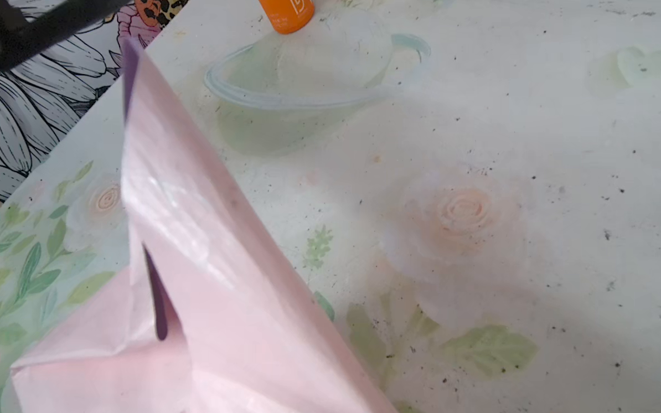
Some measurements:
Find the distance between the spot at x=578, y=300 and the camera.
19.0 cm from the camera.
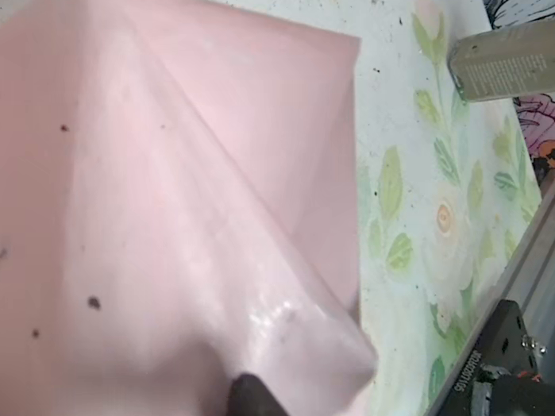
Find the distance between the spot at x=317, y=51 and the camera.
12.3 cm from the camera.
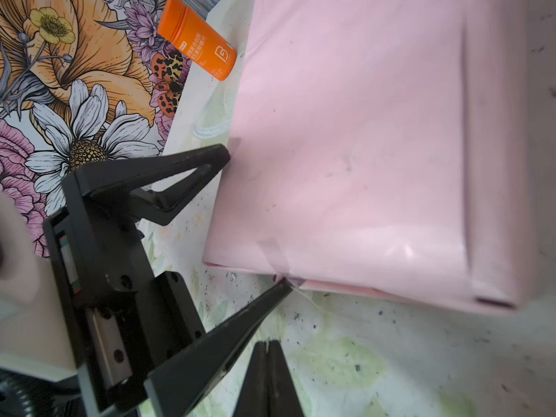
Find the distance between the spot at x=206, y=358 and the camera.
9.4 cm from the camera.
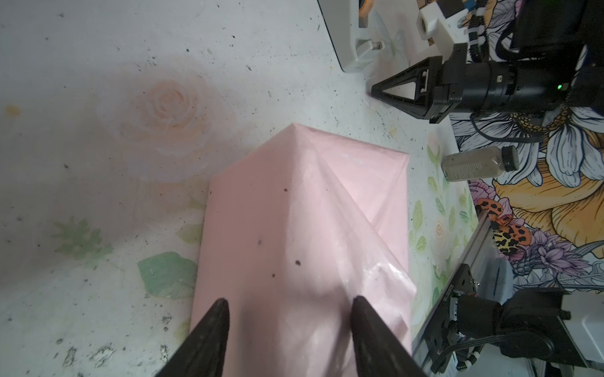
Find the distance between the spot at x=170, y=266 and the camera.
16.7 cm from the camera.
